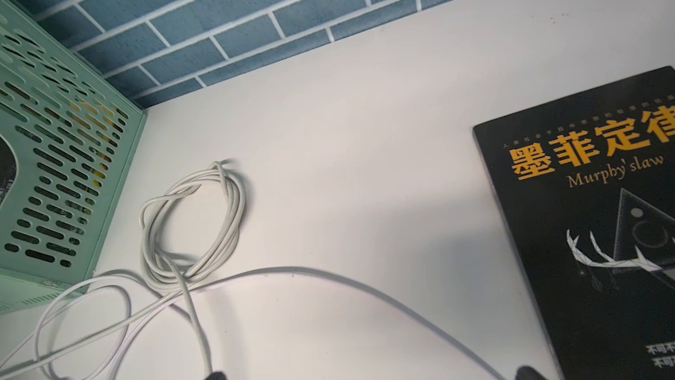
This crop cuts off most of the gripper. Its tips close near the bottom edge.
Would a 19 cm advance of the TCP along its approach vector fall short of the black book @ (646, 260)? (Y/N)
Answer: N
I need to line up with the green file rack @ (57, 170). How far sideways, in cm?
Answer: Roughly 34.0 cm left for the green file rack @ (57, 170).
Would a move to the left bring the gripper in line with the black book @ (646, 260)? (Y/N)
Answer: N
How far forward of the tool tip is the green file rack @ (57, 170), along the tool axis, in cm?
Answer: Around 24.1 cm forward.
